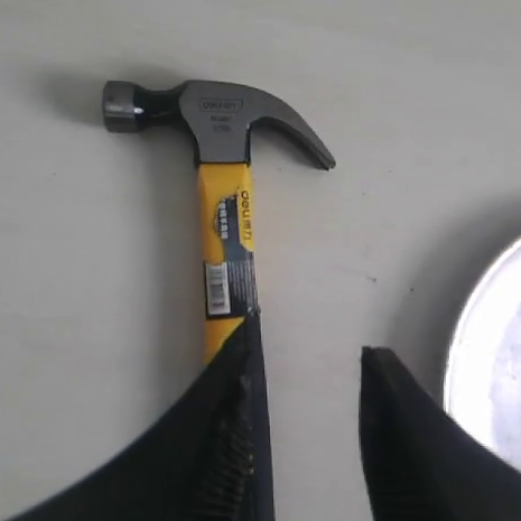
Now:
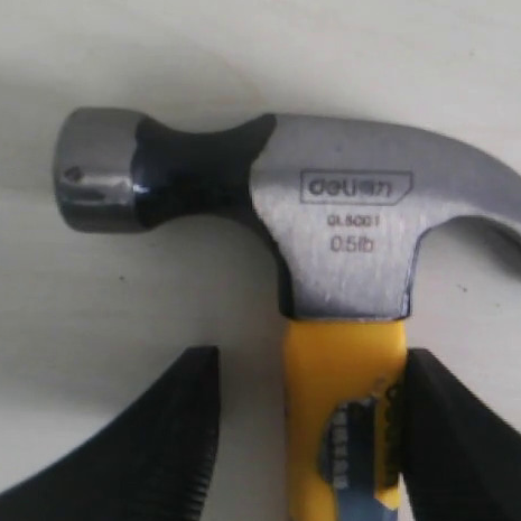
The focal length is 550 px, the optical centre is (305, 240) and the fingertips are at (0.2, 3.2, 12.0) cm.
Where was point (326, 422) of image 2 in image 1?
[216, 208]
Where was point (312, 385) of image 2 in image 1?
[209, 191]
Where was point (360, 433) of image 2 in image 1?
[231, 211]
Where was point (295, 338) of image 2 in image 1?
[201, 172]
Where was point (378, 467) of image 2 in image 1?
[240, 229]
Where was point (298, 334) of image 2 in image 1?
[202, 169]
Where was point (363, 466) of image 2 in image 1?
[234, 227]
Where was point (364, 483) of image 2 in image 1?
[235, 235]
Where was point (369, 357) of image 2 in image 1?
[232, 177]
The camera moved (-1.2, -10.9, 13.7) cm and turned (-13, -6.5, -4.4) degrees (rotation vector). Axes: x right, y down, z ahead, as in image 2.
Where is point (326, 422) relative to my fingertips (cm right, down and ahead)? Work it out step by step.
In image 1: (216, 208)
Lens distortion: small
Without the rotation = (216, 208) rotated by (13, 6.5, 4.4) degrees = (285, 75)
Disparity in y = 75 - 422 = -347 px
Pixels from centre = 75 - 240 = -165 px
Depth = (focal length · move down - pixels from centre · move ahead) / disparity = (550 · (-10.9) - (-165) · 13.7) / (-347) = (-5995 - (-2260.5)) / (-347) = -3734.5 / (-347) = 10.8 cm
Right of the camera = (x - centre x) · depth / focal length = (326 - 305) · 10.8 / 550 = 0.4 cm
Down from the camera = (y - centre y) · depth / focal length = (422 - 240) · 10.8 / 550 = 3.6 cm
From the fingertips = (right, down, depth) - fingertips = (0.4, 3.6, 10.8) - (0.2, 3.2, 12.0) = (0.2, 0.4, -1.2) cm
Between the fingers? yes
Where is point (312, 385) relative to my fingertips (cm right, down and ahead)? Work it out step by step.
In image 1: (209, 191)
Lens distortion: small
Without the rotation = (209, 191) rotated by (13, 6.5, 4.4) degrees = (279, 57)
Disparity in y = 57 - 385 = -328 px
Pixels from centre = 57 - 240 = -183 px
Depth = (focal length · move down - pixels from centre · move ahead) / disparity = (550 · (-10.9) - (-183) · 13.7) / (-328) = (-5995 - (-2507.1)) / (-328) = -3487.9 / (-328) = 10.6 cm
Right of the camera = (x - centre x) · depth / focal length = (312 - 305) · 10.6 / 550 = 0.1 cm
Down from the camera = (y - centre y) · depth / focal length = (385 - 240) · 10.6 / 550 = 2.8 cm
From the fingertips = (right, down, depth) - fingertips = (0.1, 2.8, 10.6) - (0.2, 3.2, 12.0) = (-0.1, -0.4, -1.4) cm
Between the fingers? yes
